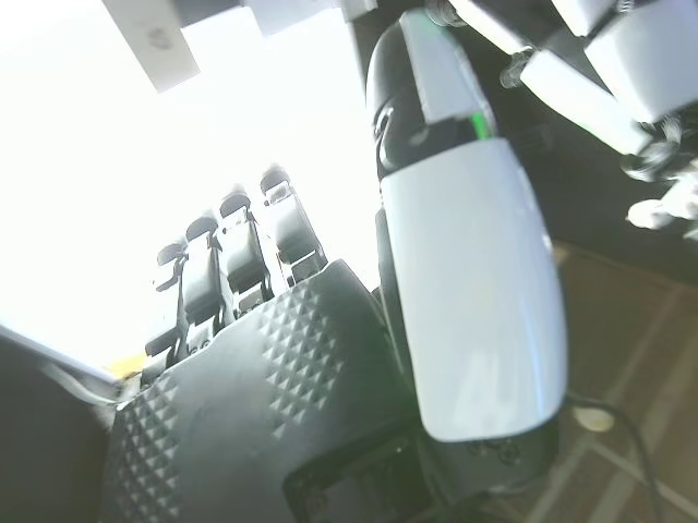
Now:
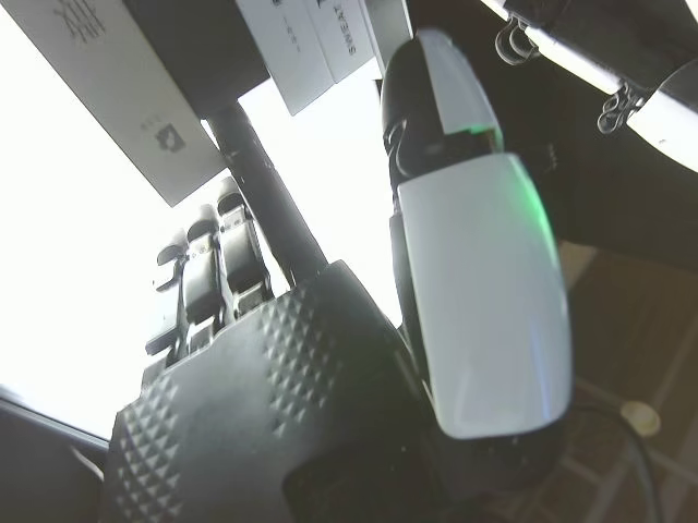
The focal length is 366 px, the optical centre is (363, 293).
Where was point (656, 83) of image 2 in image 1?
[543, 41]
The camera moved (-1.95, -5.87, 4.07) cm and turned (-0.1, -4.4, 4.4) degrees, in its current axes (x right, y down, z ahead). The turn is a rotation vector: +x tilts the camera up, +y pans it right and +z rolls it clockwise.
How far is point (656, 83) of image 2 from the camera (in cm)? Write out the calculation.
Same point in image 1: (543, 41)
Lens distortion: too large to triangulate
Depth by eye ≈ 14.7 cm
